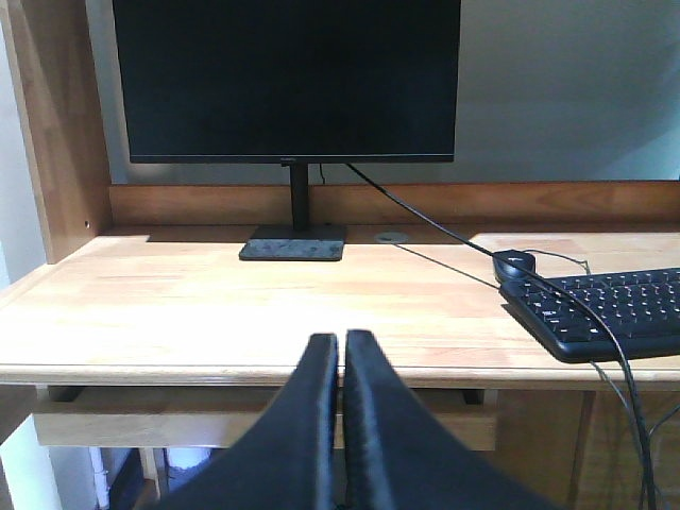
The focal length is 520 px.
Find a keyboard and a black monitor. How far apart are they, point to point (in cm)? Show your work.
Keyboard: pixel (616, 308), depth ~ 63.9 cm
Black monitor: pixel (288, 80), depth ~ 85.8 cm
Difference in the image plane ~ 54.0 cm
Depth difference = 85.8 - 63.9 = 21.9 cm
Total distance = sqrt(difference in the image plane**2 + depth difference**2) = sqrt(54.0**2 + 21.9**2) = 58.3 cm
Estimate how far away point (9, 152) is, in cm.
84.1
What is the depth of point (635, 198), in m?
1.049
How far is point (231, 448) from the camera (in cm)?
7.4
